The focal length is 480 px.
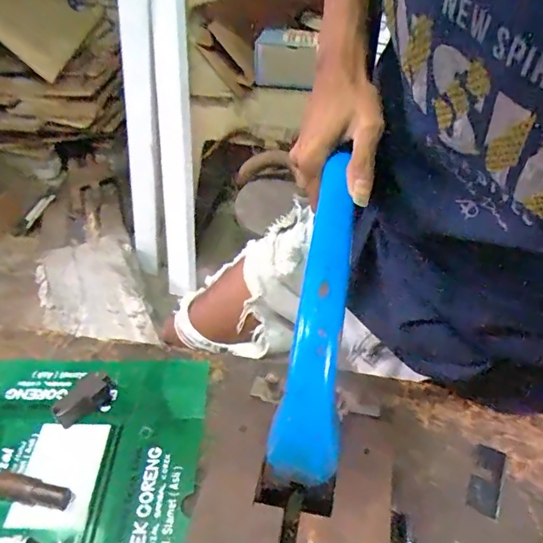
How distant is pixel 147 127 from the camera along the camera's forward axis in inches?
59.61

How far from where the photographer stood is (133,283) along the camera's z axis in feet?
5.115

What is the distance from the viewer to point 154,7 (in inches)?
52.90

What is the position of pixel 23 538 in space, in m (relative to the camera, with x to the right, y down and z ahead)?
(-0.191, 0.206, 0.374)

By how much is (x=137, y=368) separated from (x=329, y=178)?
0.902 feet

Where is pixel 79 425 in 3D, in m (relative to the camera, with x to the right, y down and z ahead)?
(-0.177, 0.142, 0.448)

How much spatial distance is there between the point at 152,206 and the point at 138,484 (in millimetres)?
1487

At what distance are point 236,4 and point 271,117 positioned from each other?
32.8 cm

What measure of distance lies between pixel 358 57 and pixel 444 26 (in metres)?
0.162

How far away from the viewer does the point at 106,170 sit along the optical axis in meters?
2.044

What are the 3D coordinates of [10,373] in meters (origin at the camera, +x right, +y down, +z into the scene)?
(-0.264, 0.103, 0.491)

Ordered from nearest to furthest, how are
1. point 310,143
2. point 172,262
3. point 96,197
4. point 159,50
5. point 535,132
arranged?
point 535,132, point 310,143, point 159,50, point 172,262, point 96,197

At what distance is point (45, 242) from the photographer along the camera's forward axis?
182.7cm

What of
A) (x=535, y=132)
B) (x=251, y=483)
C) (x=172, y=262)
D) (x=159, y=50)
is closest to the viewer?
(x=535, y=132)

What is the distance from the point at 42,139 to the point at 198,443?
1.947 meters

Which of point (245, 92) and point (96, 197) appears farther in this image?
point (96, 197)

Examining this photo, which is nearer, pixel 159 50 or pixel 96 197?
pixel 159 50

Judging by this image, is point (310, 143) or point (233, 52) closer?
point (310, 143)

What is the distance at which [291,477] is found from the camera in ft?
0.984

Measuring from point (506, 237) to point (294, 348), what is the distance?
171 millimetres

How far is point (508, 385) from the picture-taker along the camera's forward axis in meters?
0.424

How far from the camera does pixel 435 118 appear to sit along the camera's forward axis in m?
0.311

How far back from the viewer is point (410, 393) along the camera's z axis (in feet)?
1.561
